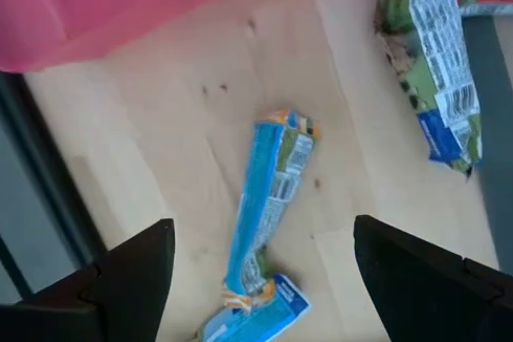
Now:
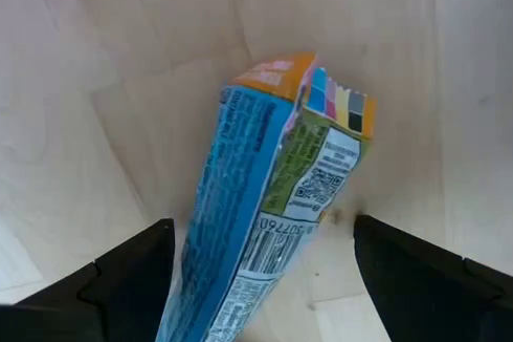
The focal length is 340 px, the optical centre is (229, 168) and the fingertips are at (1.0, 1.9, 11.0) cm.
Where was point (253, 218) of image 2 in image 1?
[273, 173]
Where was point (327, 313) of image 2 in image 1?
[321, 242]
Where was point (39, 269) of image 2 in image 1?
[168, 208]
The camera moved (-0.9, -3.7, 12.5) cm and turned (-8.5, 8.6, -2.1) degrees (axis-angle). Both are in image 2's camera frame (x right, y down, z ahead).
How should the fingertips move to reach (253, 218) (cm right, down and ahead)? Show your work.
Match in image 1: (273, 173)
Lens distortion: small
Corrected for the turn = (273, 173) rotated by (8.5, -8.6, 2.1) degrees = (223, 123)
Disparity in y = 123 - 218 = -95 px
Pixels from centre = 123 - 168 = -45 px
Depth = (focal length * move down - pixels from centre * move ahead) / disparity = (340 * (-3.7) - (-45) * 12.5) / (-95) = (-1258 - (-562.5)) / (-95) = -695.5 / (-95) = 7.3 cm
Right of the camera = (x - centre x) * depth / focal length = (253 - 229) * 7.3 / 340 = 0.5 cm
Down from the camera = (y - centre y) * depth / focal length = (218 - 168) * 7.3 / 340 = 1.1 cm
From the fingertips = (right, down, depth) - fingertips = (0.5, 1.1, 7.3) - (1.0, 1.9, 11.0) = (-0.5, -0.8, -3.7) cm
Between the fingers? no
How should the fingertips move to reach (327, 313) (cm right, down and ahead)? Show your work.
Match in image 1: (321, 242)
Lens distortion: small
Corrected for the turn = (321, 242) rotated by (8.5, -8.6, 2.1) degrees = (265, 191)
Disparity in y = 191 - 313 = -122 px
Pixels from centre = 191 - 168 = 23 px
Depth = (focal length * move down - pixels from centre * move ahead) / disparity = (340 * (-3.7) - 23 * 12.5) / (-122) = (-1258 - 287.5) / (-122) = -1545.5 / (-122) = 12.7 cm
Right of the camera = (x - centre x) * depth / focal length = (327 - 229) * 12.7 / 340 = 3.7 cm
Down from the camera = (y - centre y) * depth / focal length = (313 - 168) * 12.7 / 340 = 5.4 cm
From the fingertips = (right, down, depth) - fingertips = (3.7, 5.4, 12.7) - (1.0, 1.9, 11.0) = (2.7, 3.5, 1.7) cm
Between the fingers? no
